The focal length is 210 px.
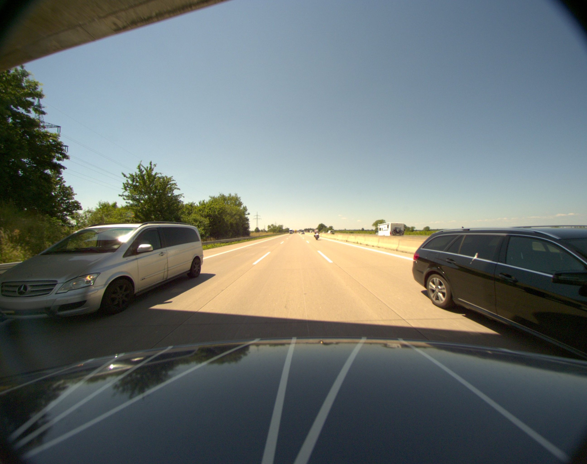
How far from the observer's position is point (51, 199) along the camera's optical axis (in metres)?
16.5

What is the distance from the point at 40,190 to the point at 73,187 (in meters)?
19.4

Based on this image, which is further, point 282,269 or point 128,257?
point 282,269

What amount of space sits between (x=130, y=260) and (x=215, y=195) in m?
58.4

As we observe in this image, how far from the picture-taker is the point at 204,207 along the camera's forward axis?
114ft

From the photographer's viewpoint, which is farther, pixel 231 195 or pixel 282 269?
pixel 231 195

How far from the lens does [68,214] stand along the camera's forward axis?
3259cm

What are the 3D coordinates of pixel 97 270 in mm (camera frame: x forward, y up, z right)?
(4014, -700, -3837)

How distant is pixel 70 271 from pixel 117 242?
1.97 m

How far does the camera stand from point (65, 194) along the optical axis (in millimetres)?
32922

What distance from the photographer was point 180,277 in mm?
6437

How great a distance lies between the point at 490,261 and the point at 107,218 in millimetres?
40705

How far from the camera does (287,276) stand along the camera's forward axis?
24.8 feet

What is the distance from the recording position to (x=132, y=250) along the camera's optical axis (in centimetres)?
468

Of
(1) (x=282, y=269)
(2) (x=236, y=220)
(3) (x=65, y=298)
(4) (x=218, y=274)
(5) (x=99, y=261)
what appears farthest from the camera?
(2) (x=236, y=220)

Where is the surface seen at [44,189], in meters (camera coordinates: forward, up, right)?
(16.16, 3.53, -19.59)

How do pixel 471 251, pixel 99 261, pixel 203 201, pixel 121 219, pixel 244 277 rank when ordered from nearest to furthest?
1. pixel 99 261
2. pixel 471 251
3. pixel 244 277
4. pixel 121 219
5. pixel 203 201

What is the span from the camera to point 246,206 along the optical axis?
61.5m

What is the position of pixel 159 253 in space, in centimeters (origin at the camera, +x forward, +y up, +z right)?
(550, -51, -361)

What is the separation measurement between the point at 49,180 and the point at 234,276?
23429 mm

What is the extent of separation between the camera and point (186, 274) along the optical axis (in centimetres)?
675

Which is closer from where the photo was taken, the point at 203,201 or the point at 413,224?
the point at 413,224

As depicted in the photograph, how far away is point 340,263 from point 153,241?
7.73m
